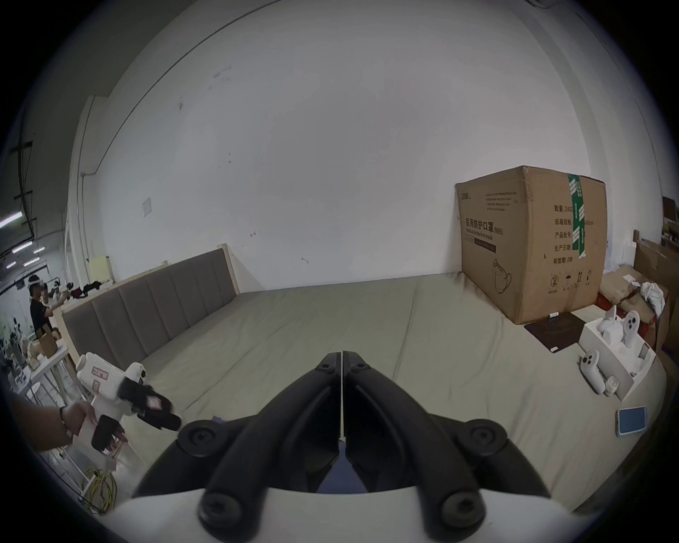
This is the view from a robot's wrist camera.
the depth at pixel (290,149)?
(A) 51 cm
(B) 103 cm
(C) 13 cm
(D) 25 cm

(B)

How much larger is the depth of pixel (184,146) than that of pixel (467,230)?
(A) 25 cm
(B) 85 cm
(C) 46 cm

(A)

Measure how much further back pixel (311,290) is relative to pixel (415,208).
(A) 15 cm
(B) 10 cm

(A)

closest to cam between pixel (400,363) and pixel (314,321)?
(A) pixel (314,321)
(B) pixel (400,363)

(B)

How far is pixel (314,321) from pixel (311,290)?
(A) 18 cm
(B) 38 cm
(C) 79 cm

(B)

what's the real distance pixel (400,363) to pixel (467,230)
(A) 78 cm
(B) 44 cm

(A)

